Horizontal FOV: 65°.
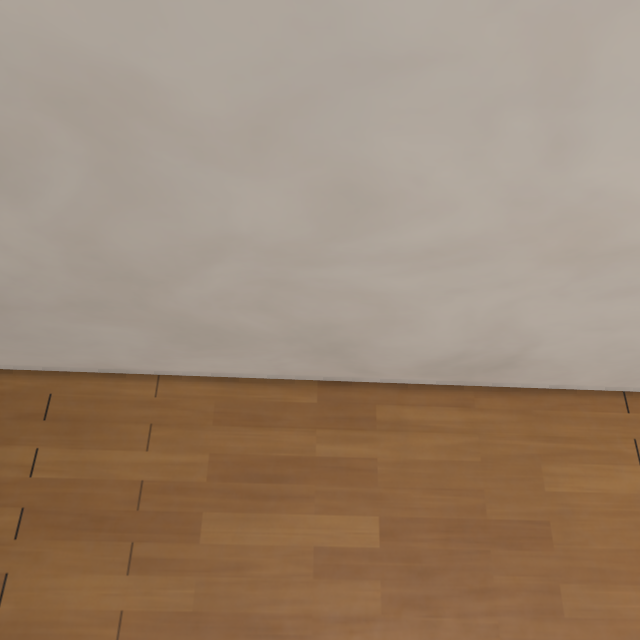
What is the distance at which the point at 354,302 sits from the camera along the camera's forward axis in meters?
1.192

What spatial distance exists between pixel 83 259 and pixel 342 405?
989mm

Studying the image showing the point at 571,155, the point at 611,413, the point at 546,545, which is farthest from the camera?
the point at 611,413

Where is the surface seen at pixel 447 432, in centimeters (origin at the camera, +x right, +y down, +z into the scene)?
(43.4, 38.3, 171.4)

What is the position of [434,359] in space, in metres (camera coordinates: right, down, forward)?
(0.350, 0.121, 1.543)

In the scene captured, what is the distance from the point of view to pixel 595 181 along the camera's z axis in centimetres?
78.4

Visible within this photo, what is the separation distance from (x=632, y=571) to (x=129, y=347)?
5.553 ft

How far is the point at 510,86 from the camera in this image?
626 mm

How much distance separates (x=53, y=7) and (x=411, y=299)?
85.3cm

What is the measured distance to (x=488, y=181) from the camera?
2.590 ft

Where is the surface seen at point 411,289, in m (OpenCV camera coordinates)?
(0.204, -0.068, 1.126)

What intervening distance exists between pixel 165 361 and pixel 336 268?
809 millimetres

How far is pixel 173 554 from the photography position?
151.8 centimetres

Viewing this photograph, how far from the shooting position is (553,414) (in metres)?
1.760

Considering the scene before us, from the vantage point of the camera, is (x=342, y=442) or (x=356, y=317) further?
(x=342, y=442)

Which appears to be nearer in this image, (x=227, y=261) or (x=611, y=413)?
(x=227, y=261)

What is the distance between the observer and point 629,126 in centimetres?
68.2

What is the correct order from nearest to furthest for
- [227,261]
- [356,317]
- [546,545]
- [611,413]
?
[227,261]
[356,317]
[546,545]
[611,413]

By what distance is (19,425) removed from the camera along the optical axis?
5.405 ft

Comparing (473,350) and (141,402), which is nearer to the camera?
(473,350)

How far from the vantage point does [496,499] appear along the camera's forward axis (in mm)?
1633

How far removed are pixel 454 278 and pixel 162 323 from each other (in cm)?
75.4

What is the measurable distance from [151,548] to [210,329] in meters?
0.716
